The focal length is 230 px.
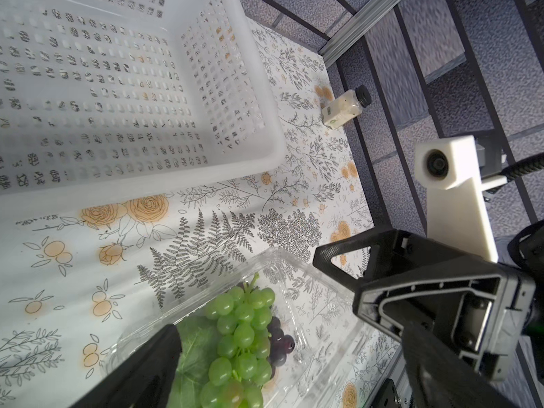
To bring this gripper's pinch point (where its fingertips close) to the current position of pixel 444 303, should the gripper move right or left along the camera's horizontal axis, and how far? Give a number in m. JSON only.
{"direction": "right", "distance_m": 0.097}

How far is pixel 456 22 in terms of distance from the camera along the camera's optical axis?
44.7 centimetres

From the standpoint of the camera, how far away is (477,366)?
0.390 feet

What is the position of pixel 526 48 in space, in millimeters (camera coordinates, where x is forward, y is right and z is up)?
(380, 461, 263)

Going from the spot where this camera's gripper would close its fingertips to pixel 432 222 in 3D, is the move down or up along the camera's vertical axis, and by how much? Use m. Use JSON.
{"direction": "up", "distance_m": 0.036}

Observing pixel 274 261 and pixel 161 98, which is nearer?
pixel 161 98

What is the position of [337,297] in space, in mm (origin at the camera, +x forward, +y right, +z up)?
(410, 120, -158)

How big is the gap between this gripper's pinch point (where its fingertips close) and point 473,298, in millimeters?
112

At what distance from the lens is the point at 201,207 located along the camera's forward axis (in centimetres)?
29.5

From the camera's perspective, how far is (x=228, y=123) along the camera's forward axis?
0.295 metres

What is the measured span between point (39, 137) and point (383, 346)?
0.597 metres

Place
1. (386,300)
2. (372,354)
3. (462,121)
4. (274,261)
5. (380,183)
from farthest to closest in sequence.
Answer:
(380,183), (462,121), (372,354), (274,261), (386,300)

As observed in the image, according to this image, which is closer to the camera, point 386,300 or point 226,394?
point 386,300

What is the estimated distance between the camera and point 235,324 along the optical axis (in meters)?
0.220

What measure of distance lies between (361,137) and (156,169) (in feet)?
1.793

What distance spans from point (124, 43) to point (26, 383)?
0.314 meters

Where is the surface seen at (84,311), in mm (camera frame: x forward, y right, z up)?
(207, -158, -85)

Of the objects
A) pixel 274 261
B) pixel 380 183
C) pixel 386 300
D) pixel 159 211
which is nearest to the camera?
pixel 386 300

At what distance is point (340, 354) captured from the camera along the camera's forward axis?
37.8 cm

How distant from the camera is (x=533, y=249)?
0.166m

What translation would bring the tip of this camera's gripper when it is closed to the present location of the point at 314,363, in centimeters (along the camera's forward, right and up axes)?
(24.6, 5.8, -17.4)

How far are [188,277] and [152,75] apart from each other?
0.767ft

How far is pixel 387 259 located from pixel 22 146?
318 millimetres

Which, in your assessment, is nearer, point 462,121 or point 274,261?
point 274,261

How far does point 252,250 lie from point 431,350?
26.8 cm

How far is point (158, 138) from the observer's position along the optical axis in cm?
28.0

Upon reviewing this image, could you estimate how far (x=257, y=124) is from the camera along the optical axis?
27.1cm
